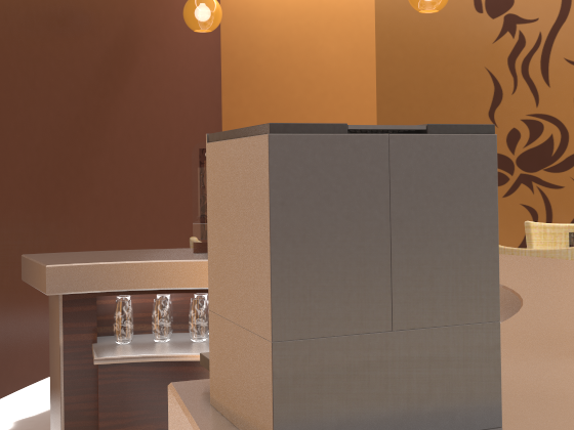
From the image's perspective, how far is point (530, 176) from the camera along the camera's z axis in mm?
7216

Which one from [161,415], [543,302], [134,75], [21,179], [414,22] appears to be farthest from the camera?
[414,22]

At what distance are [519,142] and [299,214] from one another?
21.7 ft

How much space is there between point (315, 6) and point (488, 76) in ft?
5.55

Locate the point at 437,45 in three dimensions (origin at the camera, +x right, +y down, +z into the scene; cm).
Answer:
(126, -142, 749)

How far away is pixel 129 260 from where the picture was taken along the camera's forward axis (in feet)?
10.4

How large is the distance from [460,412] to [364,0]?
708cm

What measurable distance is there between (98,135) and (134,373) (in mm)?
3932

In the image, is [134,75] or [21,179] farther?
[134,75]

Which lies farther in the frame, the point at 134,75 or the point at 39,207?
the point at 134,75

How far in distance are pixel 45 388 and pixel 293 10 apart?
12.7 ft

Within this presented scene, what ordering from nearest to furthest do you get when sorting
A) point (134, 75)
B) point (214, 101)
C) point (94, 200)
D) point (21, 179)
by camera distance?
point (21, 179) < point (94, 200) < point (134, 75) < point (214, 101)

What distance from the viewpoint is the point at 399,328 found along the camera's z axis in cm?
97

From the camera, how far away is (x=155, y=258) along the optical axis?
3234 millimetres

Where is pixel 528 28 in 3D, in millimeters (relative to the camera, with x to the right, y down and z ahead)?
(1944, -1506, 7164)

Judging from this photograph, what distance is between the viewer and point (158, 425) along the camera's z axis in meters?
2.97

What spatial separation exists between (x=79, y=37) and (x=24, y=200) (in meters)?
1.32

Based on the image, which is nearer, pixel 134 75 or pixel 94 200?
pixel 94 200

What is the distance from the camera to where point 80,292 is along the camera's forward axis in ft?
10.2

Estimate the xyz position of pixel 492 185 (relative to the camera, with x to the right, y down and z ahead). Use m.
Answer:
(0.23, -0.03, 1.00)

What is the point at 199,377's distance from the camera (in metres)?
2.95

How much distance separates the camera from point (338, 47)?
787 centimetres

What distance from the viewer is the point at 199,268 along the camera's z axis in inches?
124
